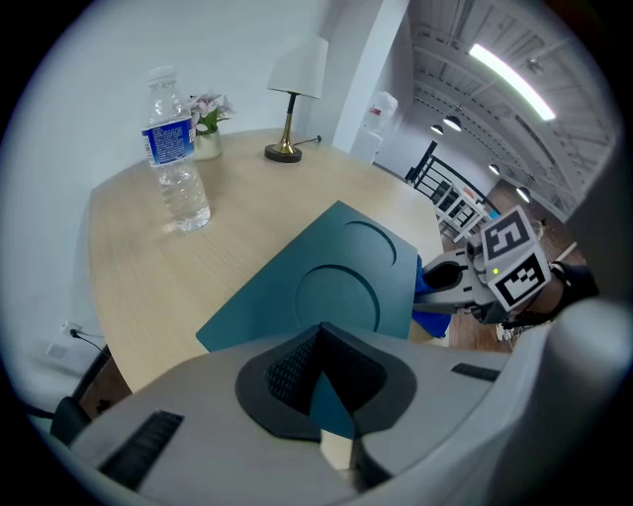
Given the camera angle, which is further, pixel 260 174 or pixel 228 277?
pixel 260 174

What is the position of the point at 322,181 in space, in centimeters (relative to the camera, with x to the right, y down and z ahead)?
(1.5, -20.4, 41.5)

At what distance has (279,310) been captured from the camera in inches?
4.29

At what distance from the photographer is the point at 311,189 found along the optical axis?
36.9 centimetres

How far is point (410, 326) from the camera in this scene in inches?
7.82

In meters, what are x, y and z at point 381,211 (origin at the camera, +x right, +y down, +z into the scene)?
(0.177, -0.108, 0.391)

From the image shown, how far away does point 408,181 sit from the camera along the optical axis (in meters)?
3.487

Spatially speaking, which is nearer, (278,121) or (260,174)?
(260,174)

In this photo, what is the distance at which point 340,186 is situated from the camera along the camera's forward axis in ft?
1.386

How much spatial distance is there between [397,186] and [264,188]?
570mm

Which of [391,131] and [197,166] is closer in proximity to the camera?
[197,166]

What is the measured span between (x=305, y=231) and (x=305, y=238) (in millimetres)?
11

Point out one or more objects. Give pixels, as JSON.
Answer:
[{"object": "bottle", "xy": [176, 159]}]

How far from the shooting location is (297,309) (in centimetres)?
11.4

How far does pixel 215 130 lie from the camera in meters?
0.319

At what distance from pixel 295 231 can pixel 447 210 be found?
2.962m

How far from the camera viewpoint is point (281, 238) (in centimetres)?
24.3

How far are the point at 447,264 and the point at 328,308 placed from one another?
0.682ft
